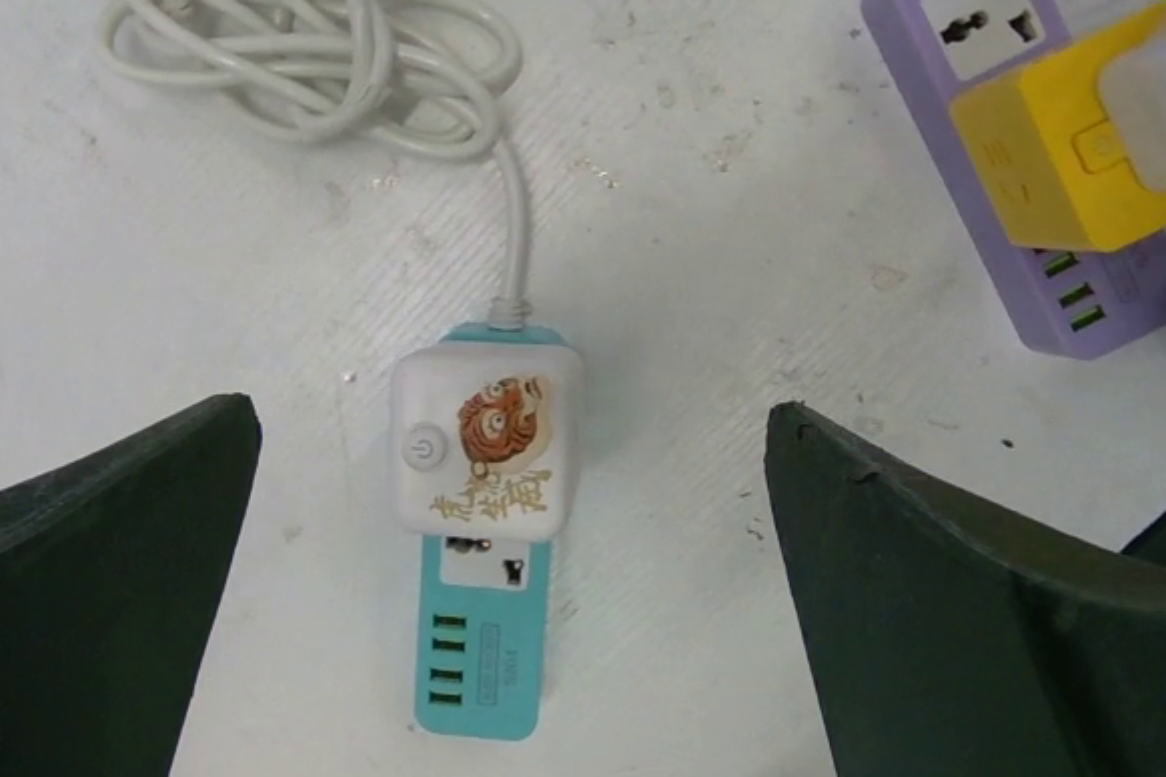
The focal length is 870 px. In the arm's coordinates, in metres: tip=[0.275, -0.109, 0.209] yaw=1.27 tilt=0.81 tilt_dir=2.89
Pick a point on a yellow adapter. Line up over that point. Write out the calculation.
Yellow adapter: pixel (1076, 207)
Where the gripper would land: (546, 346)
Offset right in the image: about 0.154 m
Offset up in the image: about 0.043 m
Image right, in the arm's axes = (cos(yaw), sin(yaw)) = (cos(1.27), sin(1.27)) = (0.296, 0.955)
Image up, in the arm's axes = (-sin(yaw), cos(yaw)) = (-0.955, 0.296)
Move = offset right * image right + offset up * image up = 0.154 * (0.296, 0.955) + 0.043 * (-0.955, 0.296) = (0.005, 0.160) m
Goal = tip + move = (0.275, -0.109) + (0.005, 0.160) = (0.280, 0.051) m
Length of the move = sqrt(0.005^2 + 0.160^2) = 0.160 m
Lined up before moving (within 0.02 m)? 0.160 >= 0.02, so no
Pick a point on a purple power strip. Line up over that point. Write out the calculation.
Purple power strip: pixel (1070, 323)
Where the gripper would land: (546, 346)
Offset right in the image: about 0.187 m
Offset up in the image: about 0.005 m
Image right, in the arm's axes = (cos(yaw), sin(yaw)) = (cos(1.27), sin(1.27)) = (0.296, 0.955)
Image up, in the arm's axes = (-sin(yaw), cos(yaw)) = (-0.955, 0.296)
Move = offset right * image right + offset up * image up = 0.187 * (0.296, 0.955) + 0.005 * (-0.955, 0.296) = (0.051, 0.180) m
Goal = tip + move = (0.275, -0.109) + (0.051, 0.180) = (0.326, 0.071) m
Length of the move = sqrt(0.051^2 + 0.180^2) = 0.187 m
Lined up before moving (within 0.02 m)? 0.187 >= 0.02, so no
